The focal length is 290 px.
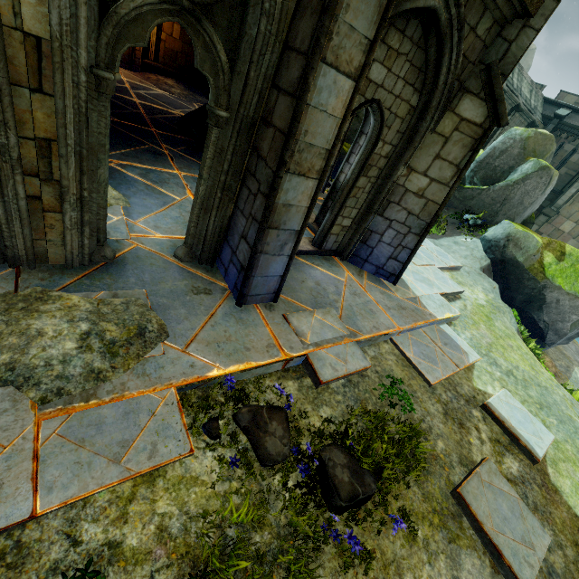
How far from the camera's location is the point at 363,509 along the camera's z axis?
3082 mm

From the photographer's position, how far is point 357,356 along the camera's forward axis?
4.54 m

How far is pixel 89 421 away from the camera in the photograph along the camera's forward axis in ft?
8.21

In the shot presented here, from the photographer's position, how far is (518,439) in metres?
4.69

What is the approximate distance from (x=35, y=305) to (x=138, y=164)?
4.61 meters

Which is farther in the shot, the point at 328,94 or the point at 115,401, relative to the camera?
the point at 328,94

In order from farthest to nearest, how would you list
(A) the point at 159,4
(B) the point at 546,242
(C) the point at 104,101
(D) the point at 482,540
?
1. (B) the point at 546,242
2. (D) the point at 482,540
3. (C) the point at 104,101
4. (A) the point at 159,4

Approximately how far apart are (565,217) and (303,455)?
91.8 ft

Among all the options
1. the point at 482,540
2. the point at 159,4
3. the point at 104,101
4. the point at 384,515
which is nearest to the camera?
the point at 159,4

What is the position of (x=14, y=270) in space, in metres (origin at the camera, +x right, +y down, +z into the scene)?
(-3.14, -0.21, 3.31)

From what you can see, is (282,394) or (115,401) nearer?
(115,401)

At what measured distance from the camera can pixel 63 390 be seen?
2580 mm

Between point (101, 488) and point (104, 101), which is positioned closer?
point (101, 488)

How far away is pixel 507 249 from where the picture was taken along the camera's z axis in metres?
11.2

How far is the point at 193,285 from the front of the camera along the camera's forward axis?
167 inches

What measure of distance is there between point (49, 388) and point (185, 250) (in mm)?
2504

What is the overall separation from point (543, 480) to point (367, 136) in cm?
619

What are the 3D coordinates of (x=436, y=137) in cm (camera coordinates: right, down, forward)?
(266, -274, 524)

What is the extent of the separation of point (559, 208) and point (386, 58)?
25.5m

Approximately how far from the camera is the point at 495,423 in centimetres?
492

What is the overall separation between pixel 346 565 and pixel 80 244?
14.5 feet

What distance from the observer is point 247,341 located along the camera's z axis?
3.85 metres

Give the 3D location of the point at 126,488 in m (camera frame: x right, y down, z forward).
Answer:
(-1.29, 1.57, 2.29)
